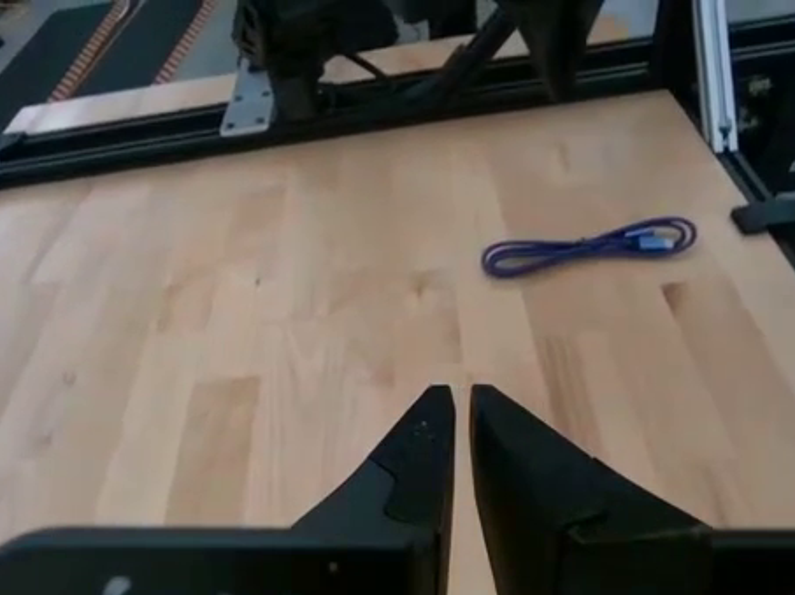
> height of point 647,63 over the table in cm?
It's 1.7 cm up.
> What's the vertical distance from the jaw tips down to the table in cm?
The tips are 21.0 cm up.
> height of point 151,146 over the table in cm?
It's 1.6 cm up.
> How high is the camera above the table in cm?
The camera is at 30.7 cm.
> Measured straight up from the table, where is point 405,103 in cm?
It's 1.9 cm up.
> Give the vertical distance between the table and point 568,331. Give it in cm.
It's 0.0 cm up.
